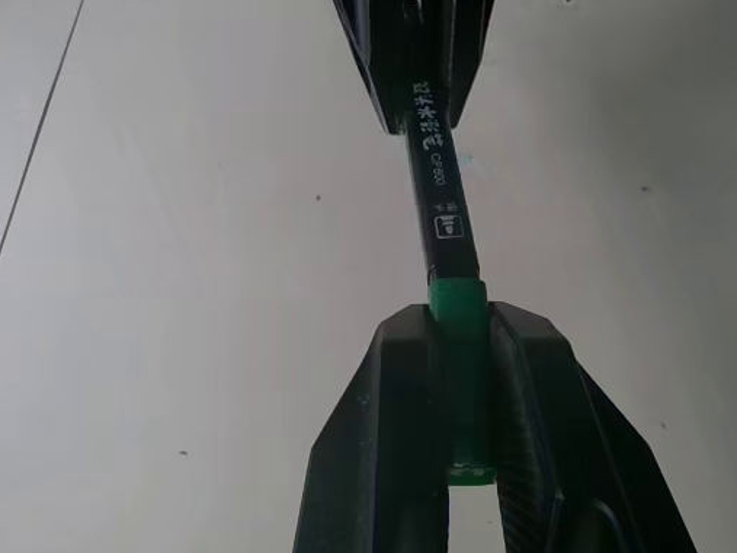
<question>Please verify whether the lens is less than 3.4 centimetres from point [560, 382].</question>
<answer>No</answer>
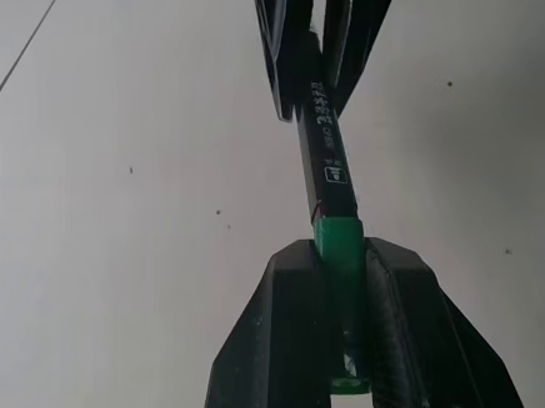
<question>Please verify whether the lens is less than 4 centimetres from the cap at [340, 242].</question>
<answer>No</answer>
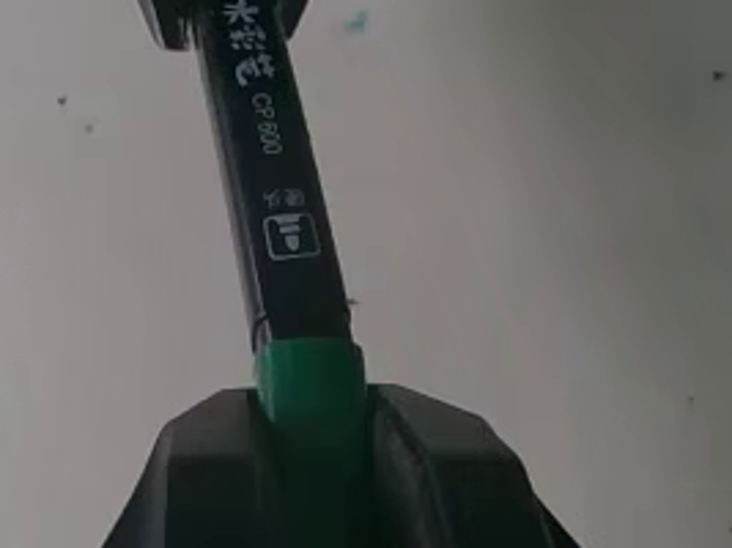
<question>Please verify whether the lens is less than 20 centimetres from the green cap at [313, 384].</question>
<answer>Yes</answer>
